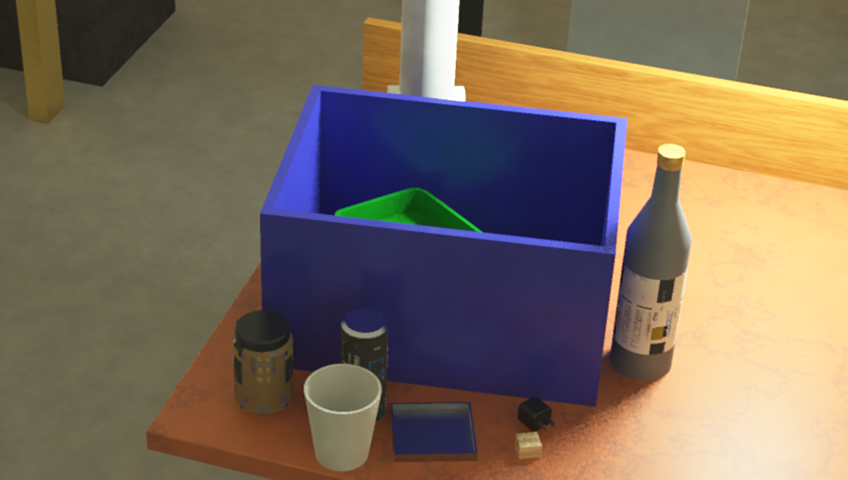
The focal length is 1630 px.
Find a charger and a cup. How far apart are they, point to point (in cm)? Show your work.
Charger: at (535, 414), depth ≈ 186.4 cm
Cup: at (342, 430), depth ≈ 176.6 cm
Offset in the image plane ≈ 21.6 cm
Depth offset = 186.4 - 176.6 = 9.8 cm
Straight-line distance = sqrt(offset in the image plane^2 + depth offset^2) = sqrt(21.6^2 + 9.8^2) = 23.7 cm
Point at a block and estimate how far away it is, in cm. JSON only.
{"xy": [528, 445], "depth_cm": 183.2}
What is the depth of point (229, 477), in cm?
290.6
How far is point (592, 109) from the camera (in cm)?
238.4
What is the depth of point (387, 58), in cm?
243.9
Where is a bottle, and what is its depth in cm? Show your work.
Location: (653, 277)
Edges: (623, 257), (687, 266)
Span in pixels = sqrt((687 - 623)^2 + (266 - 257)^2) = 65 px
Physical span ≈ 7.3 cm
Depth = focal length * physical span / span in pixels = 1630 * 7.3 / 65 = 183.1 cm
